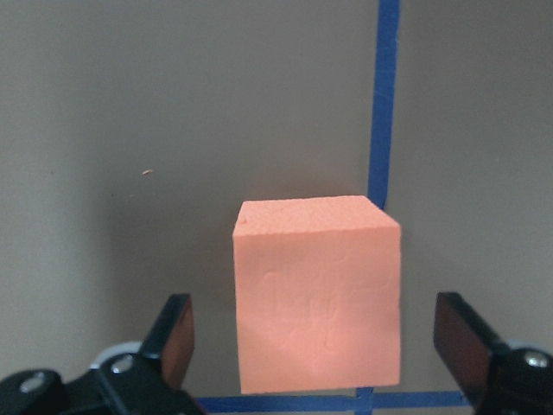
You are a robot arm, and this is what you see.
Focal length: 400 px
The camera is 19.5 centimeters above the tabletop.
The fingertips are 4.8 centimeters off the tabletop.
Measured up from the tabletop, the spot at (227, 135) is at 0.0 centimeters.
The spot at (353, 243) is 6.0 centimeters above the tabletop.
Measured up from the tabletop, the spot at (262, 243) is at 6.0 centimeters.
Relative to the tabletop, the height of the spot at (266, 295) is 6.1 centimeters.
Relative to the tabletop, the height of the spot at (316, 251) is 6.1 centimeters.
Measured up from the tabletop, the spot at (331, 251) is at 6.1 centimeters.
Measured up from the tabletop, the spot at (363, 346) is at 6.2 centimeters.
